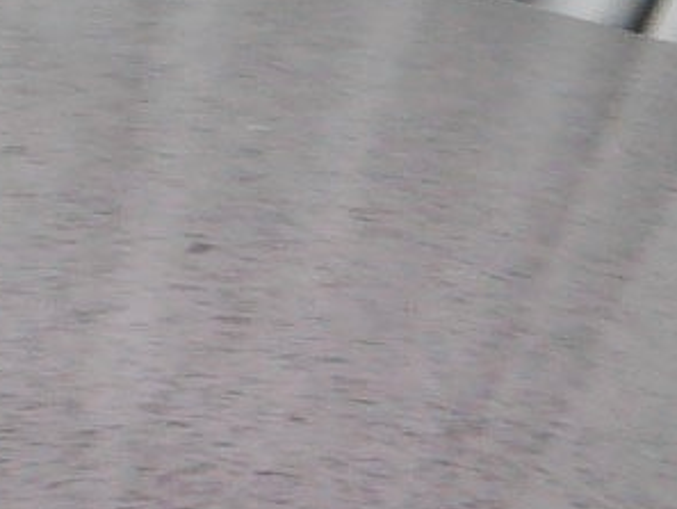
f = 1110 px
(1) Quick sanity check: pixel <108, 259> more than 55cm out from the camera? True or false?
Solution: False
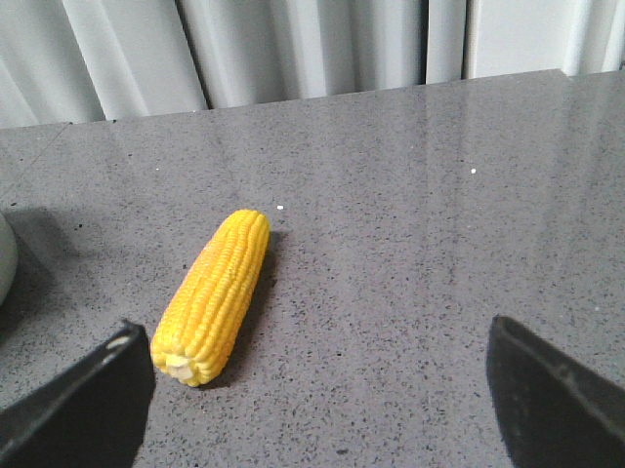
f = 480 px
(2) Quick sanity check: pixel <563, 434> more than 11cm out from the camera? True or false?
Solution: False
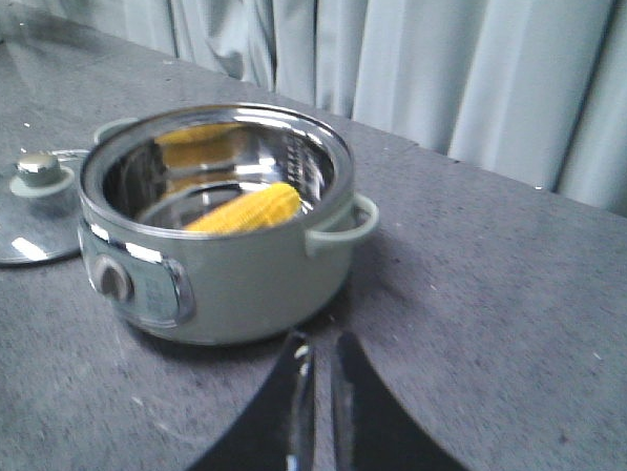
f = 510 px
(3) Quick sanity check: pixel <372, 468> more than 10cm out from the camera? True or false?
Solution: False
